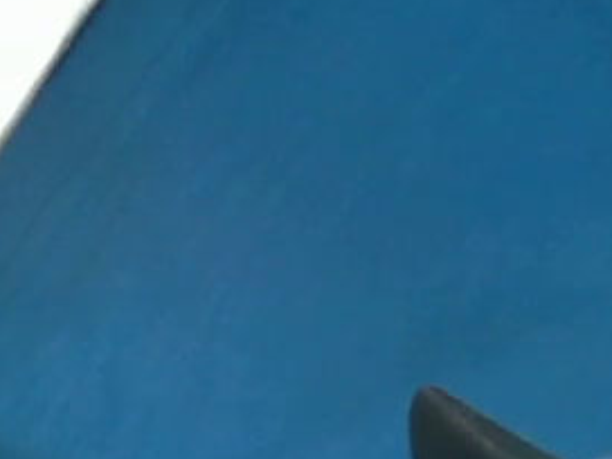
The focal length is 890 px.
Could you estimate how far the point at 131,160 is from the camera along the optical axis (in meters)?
0.228

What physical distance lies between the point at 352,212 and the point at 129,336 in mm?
74

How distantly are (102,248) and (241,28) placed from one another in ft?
0.224

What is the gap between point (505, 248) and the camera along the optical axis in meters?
0.291

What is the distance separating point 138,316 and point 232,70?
7.4 centimetres

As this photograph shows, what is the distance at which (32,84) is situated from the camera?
21.1 centimetres

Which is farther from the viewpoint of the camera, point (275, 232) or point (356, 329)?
point (356, 329)

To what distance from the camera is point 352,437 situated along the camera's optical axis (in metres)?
0.300

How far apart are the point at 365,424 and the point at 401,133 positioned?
0.102m

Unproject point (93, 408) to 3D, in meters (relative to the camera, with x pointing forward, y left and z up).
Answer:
(0.254, 0.063, -0.053)

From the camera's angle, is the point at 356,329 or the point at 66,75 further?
the point at 356,329

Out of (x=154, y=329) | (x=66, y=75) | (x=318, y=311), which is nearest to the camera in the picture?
(x=66, y=75)

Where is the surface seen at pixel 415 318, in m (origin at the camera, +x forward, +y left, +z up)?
(0.289, -0.034, -0.029)

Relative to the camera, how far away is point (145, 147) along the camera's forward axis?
22.8cm

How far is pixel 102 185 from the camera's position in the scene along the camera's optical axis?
0.228 metres

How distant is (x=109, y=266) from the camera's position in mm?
238

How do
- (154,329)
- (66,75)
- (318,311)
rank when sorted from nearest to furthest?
1. (66,75)
2. (154,329)
3. (318,311)

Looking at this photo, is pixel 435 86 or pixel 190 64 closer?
pixel 190 64

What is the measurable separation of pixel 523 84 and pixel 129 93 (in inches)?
4.57

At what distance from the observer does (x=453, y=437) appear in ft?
0.403

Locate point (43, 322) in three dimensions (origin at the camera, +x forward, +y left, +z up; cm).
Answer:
(23.7, 7.3, -2.6)

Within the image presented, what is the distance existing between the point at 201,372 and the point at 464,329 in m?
0.091

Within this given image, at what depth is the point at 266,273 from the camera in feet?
0.852
